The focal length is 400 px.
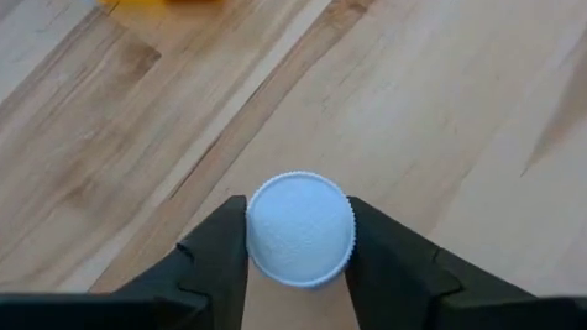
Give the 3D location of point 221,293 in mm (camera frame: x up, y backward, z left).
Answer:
(-20, -62, 11)

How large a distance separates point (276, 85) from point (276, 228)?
0.315 feet

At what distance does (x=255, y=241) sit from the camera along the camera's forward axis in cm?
8.9

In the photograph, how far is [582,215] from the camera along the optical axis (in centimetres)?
16.1

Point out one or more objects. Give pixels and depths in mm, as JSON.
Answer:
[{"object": "white-capped bottle", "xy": [298, 229], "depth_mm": 90}]

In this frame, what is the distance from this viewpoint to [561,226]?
16.0cm

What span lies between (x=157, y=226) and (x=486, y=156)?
0.14 metres

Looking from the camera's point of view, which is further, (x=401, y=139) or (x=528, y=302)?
(x=401, y=139)

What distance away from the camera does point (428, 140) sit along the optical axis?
16.7 cm

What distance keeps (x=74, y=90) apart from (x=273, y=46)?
0.09m

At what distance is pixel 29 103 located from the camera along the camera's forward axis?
0.560 feet

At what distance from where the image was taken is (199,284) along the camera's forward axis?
2.39 inches

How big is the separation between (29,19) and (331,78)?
0.15 m

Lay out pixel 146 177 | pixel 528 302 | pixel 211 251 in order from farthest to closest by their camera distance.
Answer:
1. pixel 146 177
2. pixel 211 251
3. pixel 528 302

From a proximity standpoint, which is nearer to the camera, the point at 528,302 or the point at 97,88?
the point at 528,302

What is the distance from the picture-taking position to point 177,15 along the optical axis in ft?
0.59

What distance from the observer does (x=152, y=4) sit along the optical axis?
0.595 feet

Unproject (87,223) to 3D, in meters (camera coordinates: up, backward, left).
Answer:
(-0.024, -0.159, 0.085)
